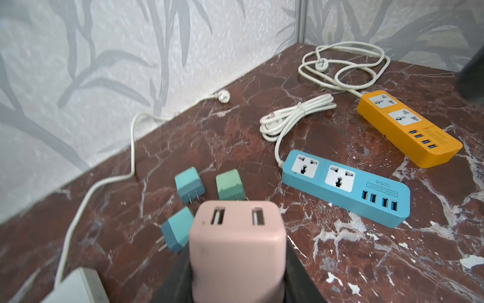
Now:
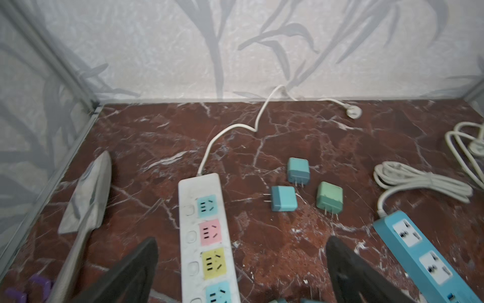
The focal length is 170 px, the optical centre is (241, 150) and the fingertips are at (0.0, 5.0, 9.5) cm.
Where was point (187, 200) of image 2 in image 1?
out of view
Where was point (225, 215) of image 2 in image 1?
out of view
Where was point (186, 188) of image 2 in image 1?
out of view
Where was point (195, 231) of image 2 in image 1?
out of view
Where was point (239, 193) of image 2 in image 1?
[129, 265]
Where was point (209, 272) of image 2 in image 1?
out of view
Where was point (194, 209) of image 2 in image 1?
out of view
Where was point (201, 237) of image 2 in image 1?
out of view
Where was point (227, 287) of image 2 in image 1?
out of view
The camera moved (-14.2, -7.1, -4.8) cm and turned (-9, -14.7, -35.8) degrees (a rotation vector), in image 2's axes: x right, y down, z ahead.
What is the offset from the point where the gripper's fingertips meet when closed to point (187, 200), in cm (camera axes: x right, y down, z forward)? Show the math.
Match in image 1: out of view, so can't triangulate
Depth by eye ≈ 31.4 cm
Right of the camera ≈ -9.9 cm
Down from the camera ≈ 8.6 cm
From the fingertips = (right, down, depth) - fingertips = (-9.9, 8.6, 31.4) - (0.0, 5.0, 9.5) = (-9.9, 3.6, 21.9) cm
Between the fingers? no
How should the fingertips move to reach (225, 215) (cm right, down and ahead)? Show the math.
Match in image 1: out of view, so can't triangulate
Depth by eye ≈ 30.2 cm
Right of the camera ≈ -2.8 cm
Down from the camera ≈ 10.9 cm
From the fingertips = (right, down, depth) - fingertips = (-2.8, 10.9, 30.2) - (0.0, 5.0, 9.5) = (-2.8, 5.9, 20.7) cm
Between the fingers? no
